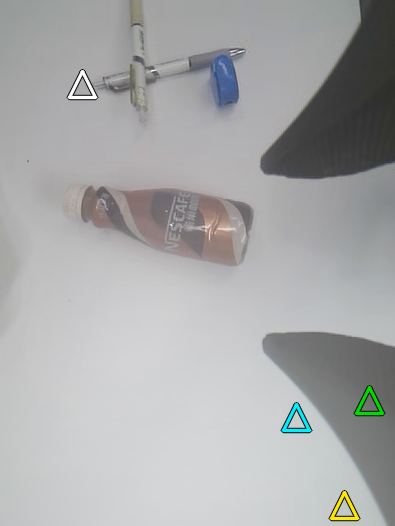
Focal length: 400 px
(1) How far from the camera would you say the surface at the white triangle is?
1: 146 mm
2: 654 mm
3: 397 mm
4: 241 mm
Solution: 3
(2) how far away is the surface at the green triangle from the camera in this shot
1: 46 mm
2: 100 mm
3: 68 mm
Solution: 3
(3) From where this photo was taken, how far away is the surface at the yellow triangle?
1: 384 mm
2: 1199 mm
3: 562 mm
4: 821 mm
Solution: 1
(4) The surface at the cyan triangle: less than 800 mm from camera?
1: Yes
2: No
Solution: 1
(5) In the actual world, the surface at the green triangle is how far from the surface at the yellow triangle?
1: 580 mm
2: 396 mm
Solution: 2
